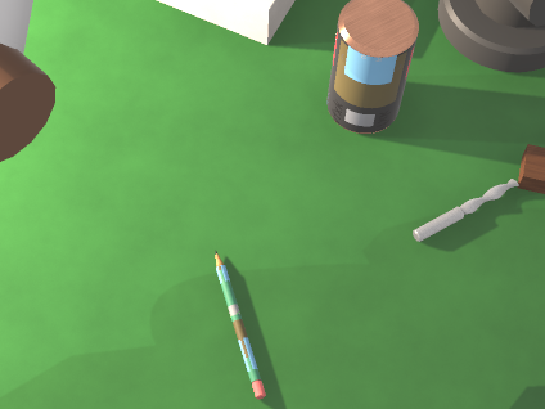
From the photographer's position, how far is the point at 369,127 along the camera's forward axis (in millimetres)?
925

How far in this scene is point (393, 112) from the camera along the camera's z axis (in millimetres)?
923

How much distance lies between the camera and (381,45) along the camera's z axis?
0.834m

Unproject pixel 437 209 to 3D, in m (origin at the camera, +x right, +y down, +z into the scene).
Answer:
(0.143, 0.004, 0.903)

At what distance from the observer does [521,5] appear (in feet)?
2.932

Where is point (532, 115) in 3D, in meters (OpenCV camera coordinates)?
(0.238, -0.082, 0.954)

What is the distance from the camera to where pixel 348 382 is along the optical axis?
82.4 centimetres

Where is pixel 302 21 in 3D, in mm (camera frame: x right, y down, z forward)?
(29, -177, 999)

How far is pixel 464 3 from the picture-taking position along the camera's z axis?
971 millimetres

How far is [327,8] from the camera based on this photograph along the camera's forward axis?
39.67 inches

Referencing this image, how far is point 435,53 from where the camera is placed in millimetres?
985

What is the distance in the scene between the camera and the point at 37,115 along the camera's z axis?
2.408 ft
